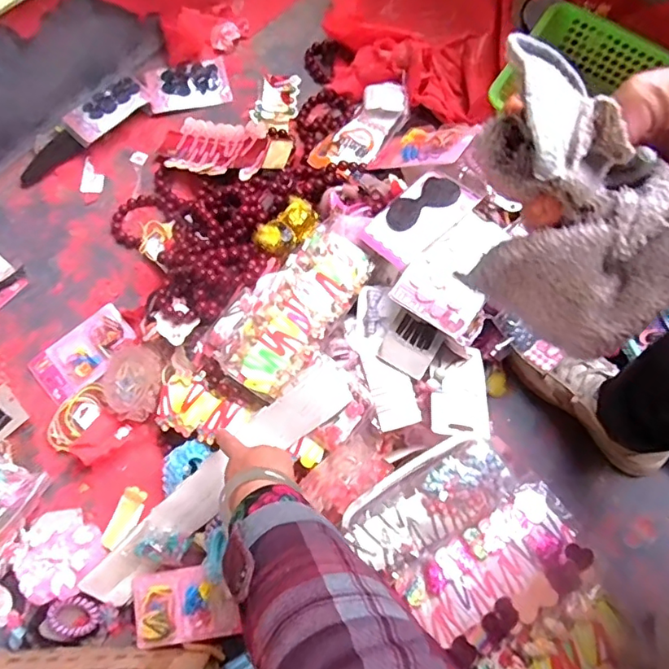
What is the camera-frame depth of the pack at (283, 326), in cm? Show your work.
Opposite edges: (347, 237), (243, 386)
True size parallel to the image plane ≈ 22.5 cm
Apparent size = √((347 - 243)² + (386 - 237)²) = 182 px
Focal length ≈ 530 px
Distance from the camera = focal length · true size / apparent size = 530 · 22.5 / 182 = 65.5 cm
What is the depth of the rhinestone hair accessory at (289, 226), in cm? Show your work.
Opposite edges: (262, 249), (312, 205)
True size parallel to the image plane ≈ 8.7 cm
Apparent size = √((312 - 262)² + (249 - 205)²) = 67 px
Distance from the camera = focal length · true size / apparent size = 530 · 8.7 / 67 = 68.8 cm
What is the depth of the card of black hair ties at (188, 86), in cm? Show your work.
Opposite edges: (147, 93), (228, 80)
True size parallel to the image plane ≈ 12.8 cm
Apparent size = √((228 - 147)² + (93 - 80)²) = 82 px
Distance from the camera = focal length · true size / apparent size = 530 · 12.8 / 82 = 82.7 cm
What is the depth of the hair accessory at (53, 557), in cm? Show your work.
Opposite edges: (24, 596), (97, 526)
True size parallel to the image plane ≈ 12.0 cm
Apparent size = √((97 - 24)² + (596 - 526)²) = 101 px
Distance from the camera = focal length · true size / apparent size = 530 · 12.0 / 101 = 63.0 cm
